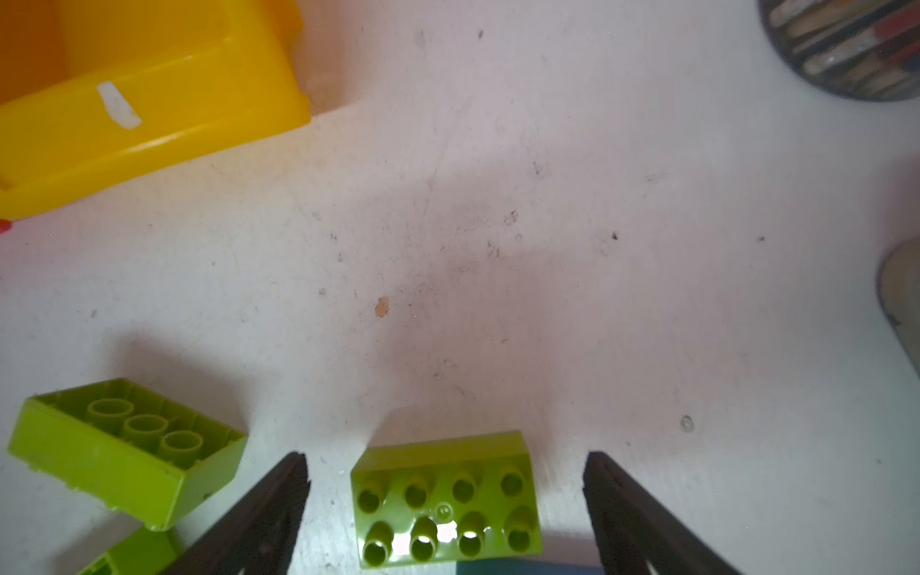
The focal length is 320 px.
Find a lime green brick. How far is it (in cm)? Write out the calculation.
Pixel: (443, 502)
Opposite edges: (353, 514), (536, 491)
Span in the image = √((536 − 353)² + (514 − 491)²) = 184 px
True span ≈ 6.3 cm
Distance from the camera = focal length × true span ÷ span in the image = 320 × 6.3 ÷ 184 = 11.0 cm
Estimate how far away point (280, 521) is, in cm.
7.8
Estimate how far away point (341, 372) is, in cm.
13.5
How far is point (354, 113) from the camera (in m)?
0.139
